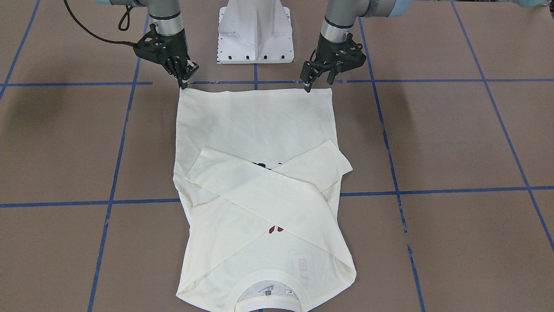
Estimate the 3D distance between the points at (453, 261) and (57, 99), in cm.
124.3
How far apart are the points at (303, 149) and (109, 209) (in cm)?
56.4
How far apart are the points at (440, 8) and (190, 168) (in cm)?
114.8
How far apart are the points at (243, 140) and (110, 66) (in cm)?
53.5
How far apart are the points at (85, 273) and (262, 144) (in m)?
0.556
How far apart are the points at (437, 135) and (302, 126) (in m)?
0.431
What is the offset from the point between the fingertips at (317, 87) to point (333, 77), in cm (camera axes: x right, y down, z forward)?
4.3, -2.7, -1.6
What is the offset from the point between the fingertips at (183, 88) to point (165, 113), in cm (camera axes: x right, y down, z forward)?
-6.2, 7.4, 2.5
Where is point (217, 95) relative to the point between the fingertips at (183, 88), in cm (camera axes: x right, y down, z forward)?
9.2, 0.9, 5.8
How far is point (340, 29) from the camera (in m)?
0.716
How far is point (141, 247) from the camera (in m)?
0.766
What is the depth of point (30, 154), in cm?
85.3
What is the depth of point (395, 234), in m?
0.810
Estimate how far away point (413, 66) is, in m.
1.065
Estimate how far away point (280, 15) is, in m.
1.003
